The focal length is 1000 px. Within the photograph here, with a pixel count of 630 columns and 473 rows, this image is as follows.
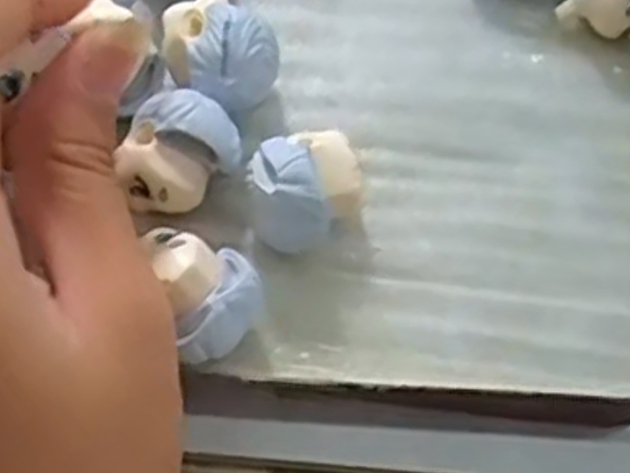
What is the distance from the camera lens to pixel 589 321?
217 millimetres

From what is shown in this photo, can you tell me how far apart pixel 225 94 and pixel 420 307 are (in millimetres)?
62

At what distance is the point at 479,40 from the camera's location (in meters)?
0.246

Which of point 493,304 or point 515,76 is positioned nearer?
point 493,304

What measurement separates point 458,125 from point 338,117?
1.10 inches

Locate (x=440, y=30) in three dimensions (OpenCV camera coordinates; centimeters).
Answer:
(3.0, -5.0, 24.7)

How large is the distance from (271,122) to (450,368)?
0.070 meters

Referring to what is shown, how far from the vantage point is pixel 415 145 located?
23.3cm

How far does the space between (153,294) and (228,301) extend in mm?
18

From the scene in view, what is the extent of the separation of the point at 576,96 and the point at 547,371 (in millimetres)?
69

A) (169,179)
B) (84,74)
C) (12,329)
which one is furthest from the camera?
(169,179)

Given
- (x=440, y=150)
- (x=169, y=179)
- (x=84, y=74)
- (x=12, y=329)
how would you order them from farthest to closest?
(x=440, y=150) > (x=169, y=179) > (x=84, y=74) > (x=12, y=329)

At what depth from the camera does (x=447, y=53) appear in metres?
0.242

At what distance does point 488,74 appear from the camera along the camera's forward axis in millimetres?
239

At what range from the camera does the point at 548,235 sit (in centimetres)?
22.5

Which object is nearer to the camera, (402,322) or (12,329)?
(12,329)

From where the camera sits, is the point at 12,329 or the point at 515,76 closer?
the point at 12,329

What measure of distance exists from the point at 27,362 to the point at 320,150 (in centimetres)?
8.1

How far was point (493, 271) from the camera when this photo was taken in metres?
0.221

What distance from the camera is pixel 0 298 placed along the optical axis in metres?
0.152

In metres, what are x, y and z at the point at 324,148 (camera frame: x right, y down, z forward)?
(0.002, -0.018, 0.210)

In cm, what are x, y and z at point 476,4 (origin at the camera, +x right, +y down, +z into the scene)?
(4.0, -5.7, 25.1)

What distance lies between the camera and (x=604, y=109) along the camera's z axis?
241 millimetres
